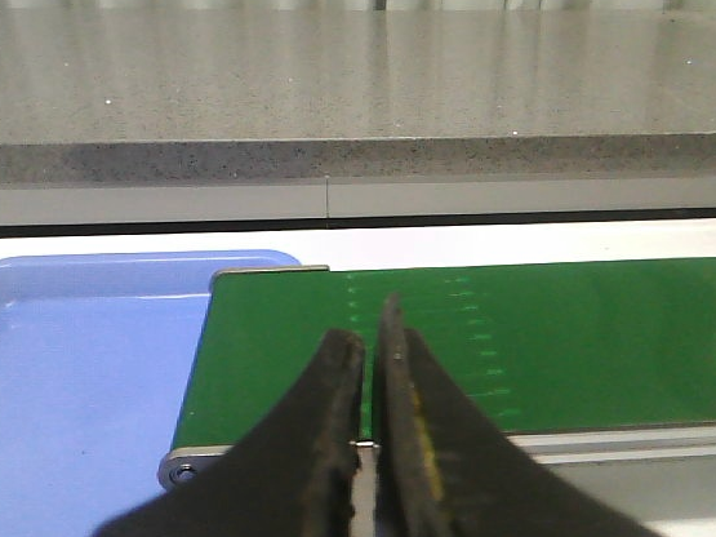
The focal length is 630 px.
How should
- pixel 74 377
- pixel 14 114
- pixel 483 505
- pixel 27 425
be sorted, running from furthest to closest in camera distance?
pixel 14 114
pixel 74 377
pixel 27 425
pixel 483 505

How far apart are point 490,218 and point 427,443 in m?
0.57

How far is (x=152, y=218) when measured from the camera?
1.990 ft

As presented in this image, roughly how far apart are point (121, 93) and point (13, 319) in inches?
11.22

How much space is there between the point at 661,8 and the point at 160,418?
1.07 meters

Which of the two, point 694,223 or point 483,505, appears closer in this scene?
point 483,505

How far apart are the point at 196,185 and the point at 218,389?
29.2 cm

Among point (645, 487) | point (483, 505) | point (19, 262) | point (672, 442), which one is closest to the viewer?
point (483, 505)

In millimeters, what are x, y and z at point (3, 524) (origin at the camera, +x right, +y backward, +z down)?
(-186, -350, 134)

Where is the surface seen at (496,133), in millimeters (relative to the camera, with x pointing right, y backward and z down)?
(130, -587, -127)

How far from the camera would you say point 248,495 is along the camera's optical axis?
6.7cm

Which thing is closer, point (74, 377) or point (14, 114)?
point (74, 377)

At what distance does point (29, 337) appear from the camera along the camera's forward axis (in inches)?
18.90

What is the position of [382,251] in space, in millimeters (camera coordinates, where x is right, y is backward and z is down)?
(23, -586, -16)

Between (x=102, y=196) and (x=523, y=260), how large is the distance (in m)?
0.39

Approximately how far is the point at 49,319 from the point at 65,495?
0.18 m

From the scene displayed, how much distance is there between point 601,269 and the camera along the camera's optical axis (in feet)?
1.42

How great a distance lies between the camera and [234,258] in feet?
1.70

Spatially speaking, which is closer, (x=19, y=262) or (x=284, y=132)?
(x=19, y=262)

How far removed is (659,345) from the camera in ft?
1.20

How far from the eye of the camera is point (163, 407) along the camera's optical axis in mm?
419

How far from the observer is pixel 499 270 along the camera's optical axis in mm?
433

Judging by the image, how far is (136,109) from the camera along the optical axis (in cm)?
63.3
